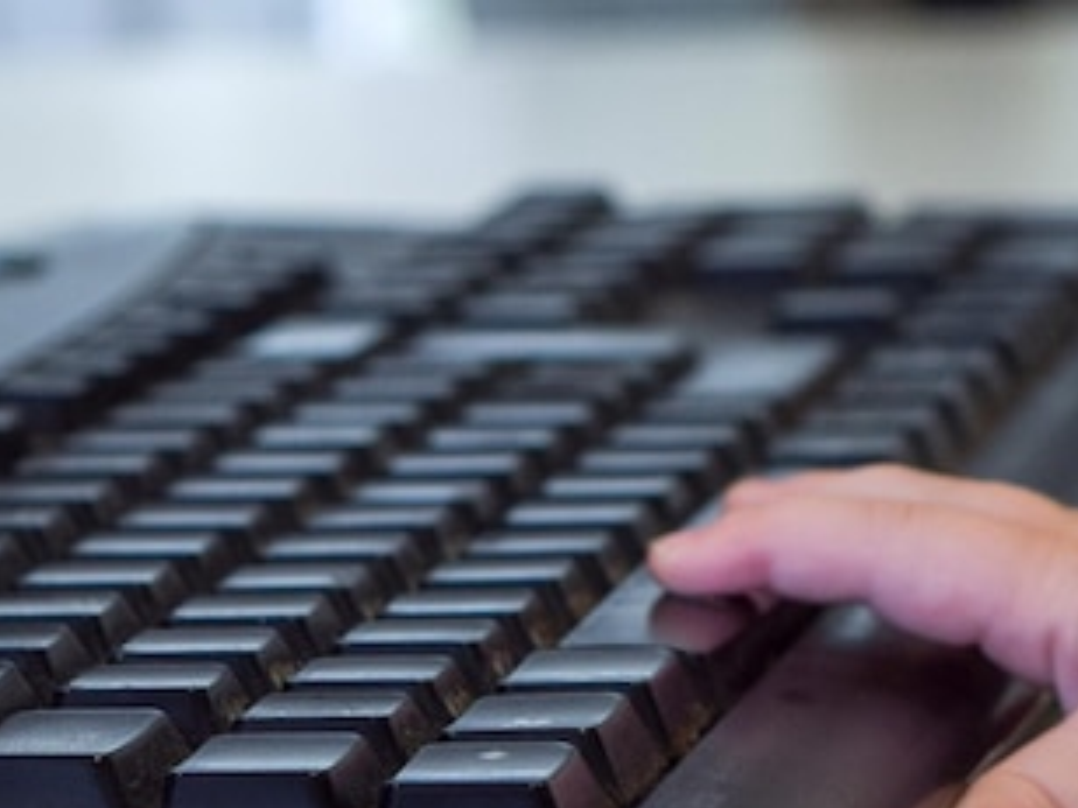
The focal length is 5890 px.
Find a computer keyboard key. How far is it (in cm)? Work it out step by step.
Pixel: (694, 631)
Endpoints: (586, 617), (782, 645)
Span in the image = sqrt((782 - 586)^2 + (645 - 617)^2) = 198 px
Actual span ≈ 1.9 cm
Depth = focal length * actual span / span in the image = 5890 * 1.9 / 198 = 56.5 cm
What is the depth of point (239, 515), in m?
0.605
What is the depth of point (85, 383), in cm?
67.5
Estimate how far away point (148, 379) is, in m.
0.690
